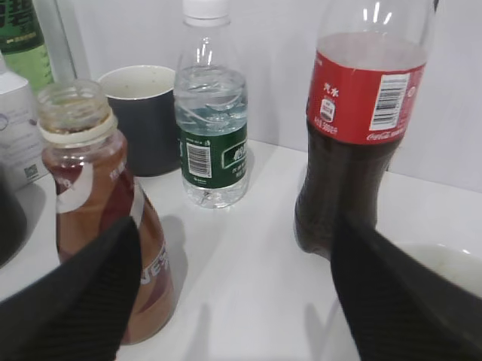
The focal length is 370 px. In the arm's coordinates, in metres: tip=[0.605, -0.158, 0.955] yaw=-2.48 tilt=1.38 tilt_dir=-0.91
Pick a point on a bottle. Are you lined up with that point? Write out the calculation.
Bottle: at (209, 86)
Going straight down, the gripper lands: below the picture
Offset right in the picture ≈ -0.017 m
Offset up in the picture ≈ 0.168 m
Picture right, in the arm's axes = (cos(yaw), sin(yaw)) = (cos(-2.48), sin(-2.48)) = (-0.789, -0.614)
Picture up, in the arm's axes = (-sin(yaw), cos(yaw)) = (0.614, -0.789)
Move = offset right × picture right + offset up × picture up = -0.017 × (-0.789, -0.614) + 0.168 × (0.614, -0.789) = (0.117, -0.122) m
Goal = tip + move = (0.605, -0.158) + (0.117, -0.122) = (0.722, -0.280) m
Distance to move = √(0.117² + (-0.122)²) = 0.169 m
Lined up (within 0.02 m)? 0.169 ≥ 0.02, so no
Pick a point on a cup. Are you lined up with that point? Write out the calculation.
Cup: at (139, 90)
Going straight down, the gripper lands: below the picture
Offset right in the picture ≈ -0.097 m
Offset up in the picture ≈ 0.274 m
Picture right, in the arm's axes = (cos(yaw), sin(yaw)) = (cos(-2.48), sin(-2.48)) = (-0.789, -0.614)
Picture up, in the arm's axes = (-sin(yaw), cos(yaw)) = (0.614, -0.789)
Move = offset right × picture right + offset up × picture up = -0.097 × (-0.789, -0.614) + 0.274 × (0.614, -0.789) = (0.245, -0.157) m
Goal = tip + move = (0.605, -0.158) + (0.245, -0.157) = (0.850, -0.315) m
Distance to move = √(0.245² + (-0.157)²) = 0.291 m
Lined up (within 0.02 m)? 0.291 ≥ 0.02, so no
